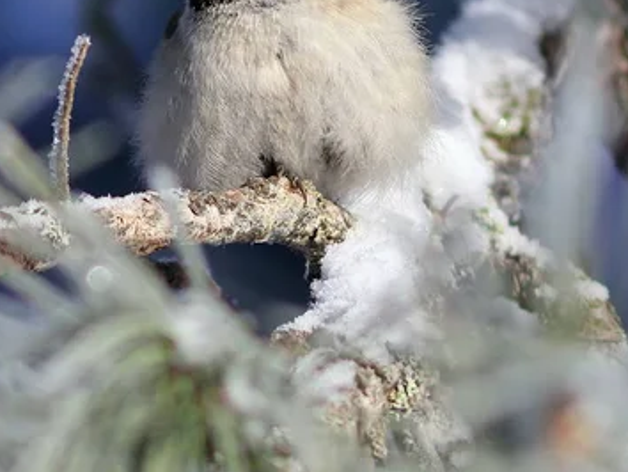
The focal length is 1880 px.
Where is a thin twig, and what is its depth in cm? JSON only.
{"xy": [66, 118], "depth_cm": 42.3}
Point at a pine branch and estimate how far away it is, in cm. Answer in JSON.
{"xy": [123, 224], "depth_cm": 43.8}
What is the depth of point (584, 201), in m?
0.371
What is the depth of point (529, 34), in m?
0.622
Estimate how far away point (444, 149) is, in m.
0.596
